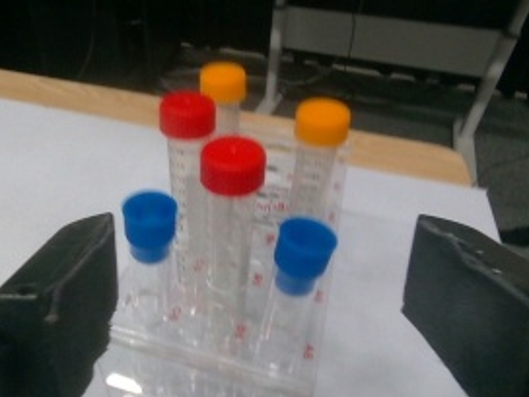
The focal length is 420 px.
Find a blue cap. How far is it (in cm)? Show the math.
Location: (148, 207)
Opposite edges: (149, 191), (149, 261)
Size in the image = 261 − 191 = 70 px
Real size ≈ 2.1 cm
Depth = focal length × real size / size in the image = 420 × 2.1 / 70 = 12.6 cm
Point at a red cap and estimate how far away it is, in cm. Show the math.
Location: (232, 158)
Opposite edges: (201, 166), (265, 166)
Size in the image = 265 − 201 = 64 px
Real size ≈ 2.0 cm
Depth = focal length × real size / size in the image = 420 × 2.0 / 64 = 13.1 cm
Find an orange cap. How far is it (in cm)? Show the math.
Location: (323, 115)
Opposite edges: (296, 122), (349, 122)
Size in the image = 349 − 296 = 53 px
Real size ≈ 2.0 cm
Depth = focal length × real size / size in the image = 420 × 2.0 / 53 = 15.8 cm
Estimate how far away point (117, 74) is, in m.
1.609
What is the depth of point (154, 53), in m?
1.728
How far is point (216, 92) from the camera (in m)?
0.189
